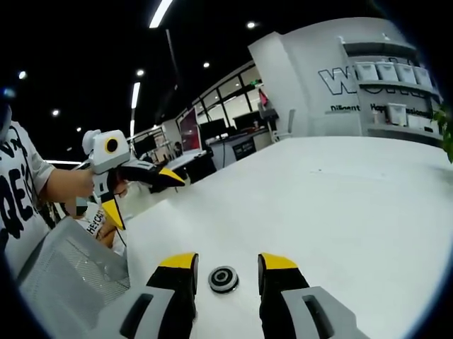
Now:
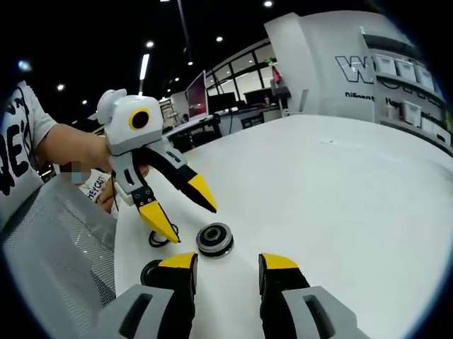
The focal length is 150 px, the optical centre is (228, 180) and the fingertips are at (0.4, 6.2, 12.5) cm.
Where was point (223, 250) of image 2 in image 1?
[231, 288]
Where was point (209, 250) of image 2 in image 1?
[218, 289]
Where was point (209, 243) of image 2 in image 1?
[219, 283]
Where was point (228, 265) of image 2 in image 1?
[234, 301]
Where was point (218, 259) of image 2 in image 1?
[226, 295]
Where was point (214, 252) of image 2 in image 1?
[223, 290]
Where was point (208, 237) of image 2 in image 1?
[218, 279]
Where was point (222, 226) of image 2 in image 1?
[229, 269]
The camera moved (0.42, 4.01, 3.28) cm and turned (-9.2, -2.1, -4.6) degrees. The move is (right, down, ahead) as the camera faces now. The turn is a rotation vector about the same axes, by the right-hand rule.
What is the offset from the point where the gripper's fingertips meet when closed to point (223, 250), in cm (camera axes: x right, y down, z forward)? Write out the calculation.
In image 1: (231, 288)
Lens distortion: too large to triangulate
Depth ~ 15.0 cm
Right of the camera ~ -0.5 cm
Down from the camera ~ 7.7 cm
Offset = (right, down, depth) - fingertips = (-0.5, 7.7, 15.0) - (0.4, 6.2, 12.5) = (-0.9, 1.5, 2.5) cm
Would closing now pinch that exact spot? no
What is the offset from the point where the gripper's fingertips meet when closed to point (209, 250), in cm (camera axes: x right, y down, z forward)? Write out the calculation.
In image 1: (218, 289)
Lens distortion: too large to triangulate
Depth ~ 14.8 cm
Right of the camera ~ -2.1 cm
Down from the camera ~ 7.6 cm
Offset = (right, down, depth) - fingertips = (-2.1, 7.6, 14.8) - (0.4, 6.2, 12.5) = (-2.5, 1.4, 2.3) cm
Would closing now pinch that exact spot? no
